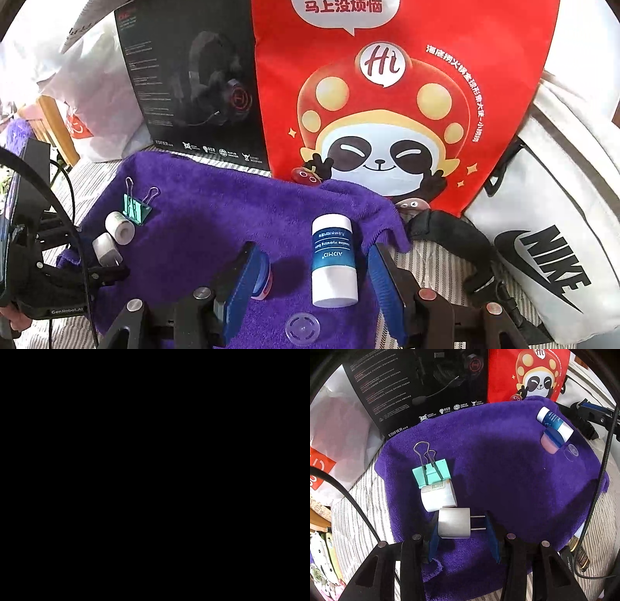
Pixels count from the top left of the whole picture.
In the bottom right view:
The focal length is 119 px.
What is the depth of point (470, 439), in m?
0.165
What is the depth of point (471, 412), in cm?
15.2
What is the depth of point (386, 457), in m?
0.128
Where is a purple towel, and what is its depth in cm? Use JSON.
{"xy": [503, 465], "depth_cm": 14.7}
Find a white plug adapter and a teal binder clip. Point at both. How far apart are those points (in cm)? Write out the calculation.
White plug adapter: at (454, 523), depth ≈ 9.9 cm
Teal binder clip: at (432, 473), depth ≈ 13.3 cm
Offset across the image ≈ 5.4 cm
Depth offset = 13.3 − 9.9 = 3.4 cm
Total distance = √(offset across the image² + depth offset²) = √(5.4² + 3.4²) = 6.4 cm
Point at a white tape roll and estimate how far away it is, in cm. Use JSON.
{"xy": [438, 498], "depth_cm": 10.9}
